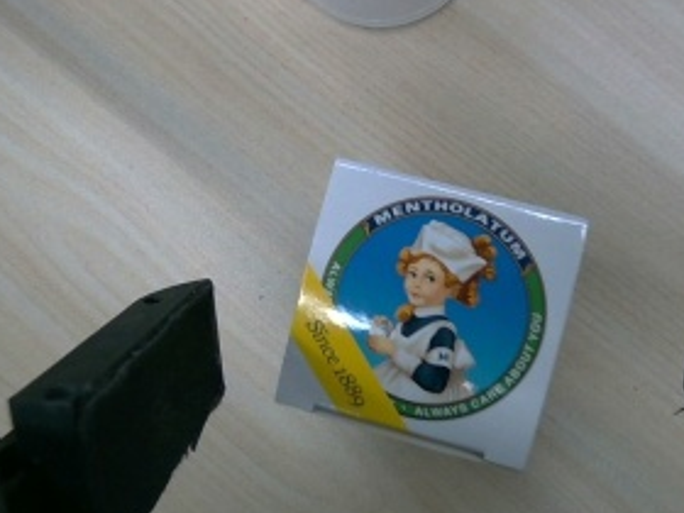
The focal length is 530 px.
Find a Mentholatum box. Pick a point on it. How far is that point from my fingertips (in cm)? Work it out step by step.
Where the fingertips would meet: pixel (449, 301), depth ≈ 11.2 cm
Mentholatum box: pixel (440, 269), depth ≈ 9.0 cm
Ahead = object depth - fingertip depth = 9.0 - 11.2 = -2.2 cm
Right of the fingertips ≈ -0.3 cm
Down from the fingertips ≈ -0.7 cm
Total distance = √(ahead² + right² + down²) = √((-2.2)² + (-0.3)² + (-0.7)²) = 2.3 cm
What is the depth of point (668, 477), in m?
0.149
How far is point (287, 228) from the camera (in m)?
0.157
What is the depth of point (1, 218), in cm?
16.3
